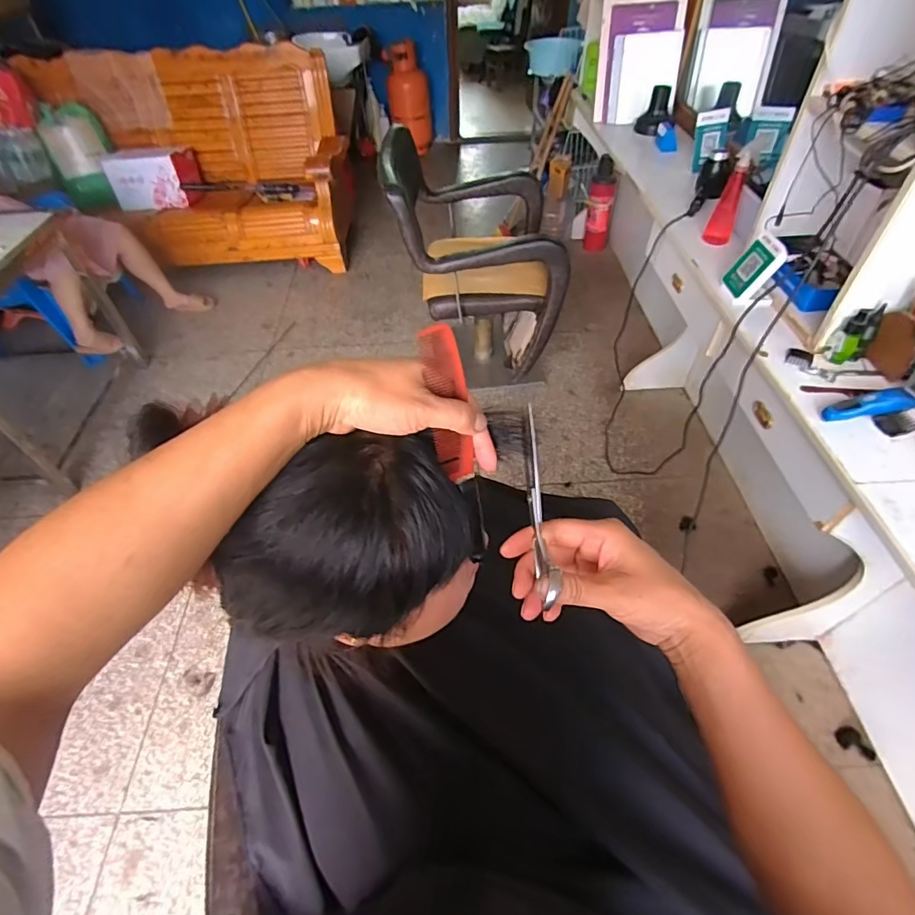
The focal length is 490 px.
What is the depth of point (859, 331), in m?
0.957
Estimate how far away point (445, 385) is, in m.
0.316
